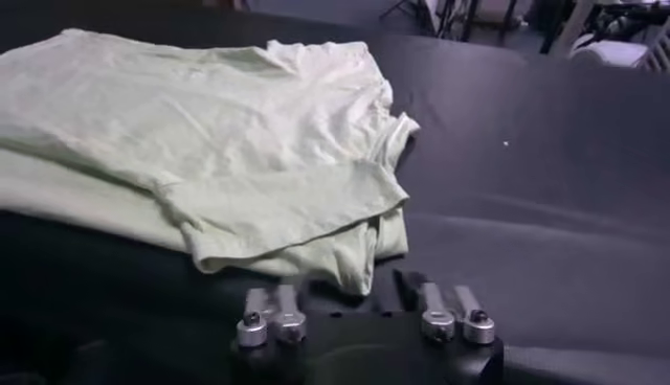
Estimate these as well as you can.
Give me the depth of the shirt at (210, 136).
About 364 mm
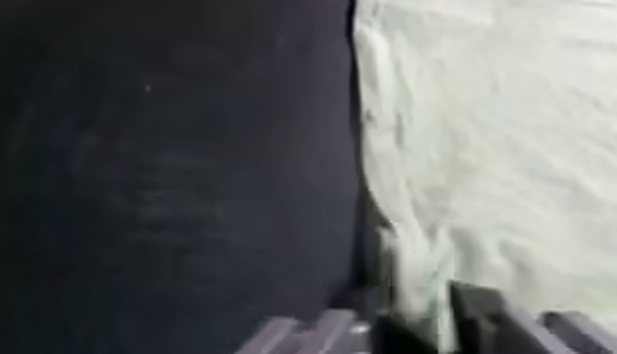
Give me the depth of the spot at pixel (243, 168).
About 284 mm
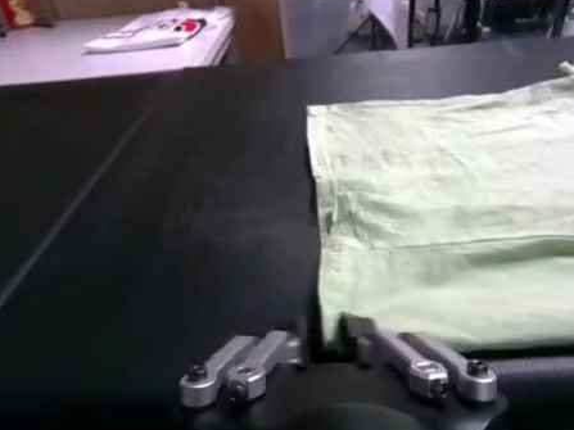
Give me the depth of the shirt at (513, 206).
About 295 mm
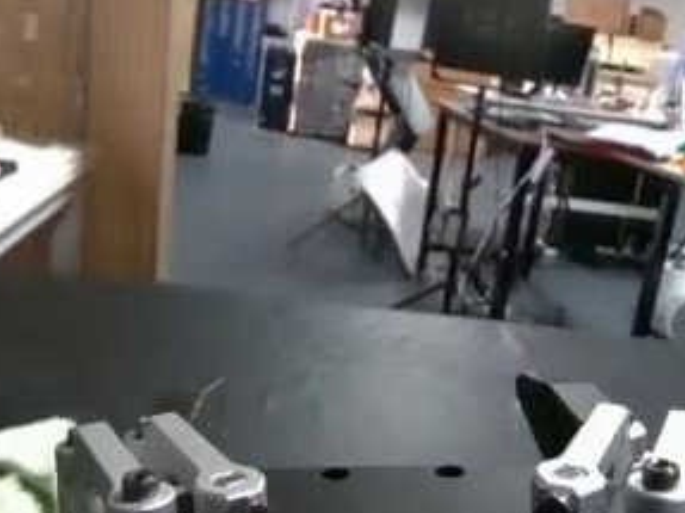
Give me the depth of the spot at pixel (48, 351).
About 522 mm
